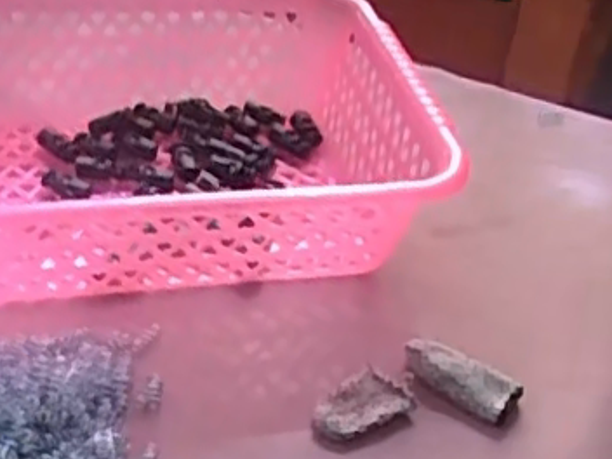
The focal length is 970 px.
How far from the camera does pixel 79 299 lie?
1.529ft

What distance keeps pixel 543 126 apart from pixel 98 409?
385 mm

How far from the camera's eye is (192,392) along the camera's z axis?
16.92 inches

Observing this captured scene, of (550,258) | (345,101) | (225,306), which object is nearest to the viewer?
(225,306)

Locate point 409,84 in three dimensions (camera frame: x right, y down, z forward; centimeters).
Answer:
(5.5, -7.8, 52.6)

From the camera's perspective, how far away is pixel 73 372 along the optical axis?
1.353ft

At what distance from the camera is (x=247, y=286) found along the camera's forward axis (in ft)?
1.604

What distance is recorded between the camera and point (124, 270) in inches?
17.96

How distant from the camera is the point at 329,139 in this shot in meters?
0.605

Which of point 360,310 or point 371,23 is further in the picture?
point 371,23

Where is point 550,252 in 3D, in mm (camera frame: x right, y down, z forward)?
(134, 13, 541)

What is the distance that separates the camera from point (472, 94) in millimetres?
690

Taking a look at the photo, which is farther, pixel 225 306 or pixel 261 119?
pixel 261 119

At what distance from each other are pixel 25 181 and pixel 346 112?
0.193 metres

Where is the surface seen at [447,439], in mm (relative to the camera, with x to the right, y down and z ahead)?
(62, 92, 428)

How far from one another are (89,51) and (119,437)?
27.1cm

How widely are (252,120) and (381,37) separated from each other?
0.094m

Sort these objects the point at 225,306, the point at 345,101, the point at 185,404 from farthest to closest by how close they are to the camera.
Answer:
the point at 345,101 → the point at 225,306 → the point at 185,404

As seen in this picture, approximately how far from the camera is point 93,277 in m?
0.458

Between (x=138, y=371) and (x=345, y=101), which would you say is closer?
(x=138, y=371)

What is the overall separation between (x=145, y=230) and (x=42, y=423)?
3.77 inches

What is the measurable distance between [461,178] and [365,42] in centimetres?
16.2

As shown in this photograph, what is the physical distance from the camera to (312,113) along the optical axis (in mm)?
617
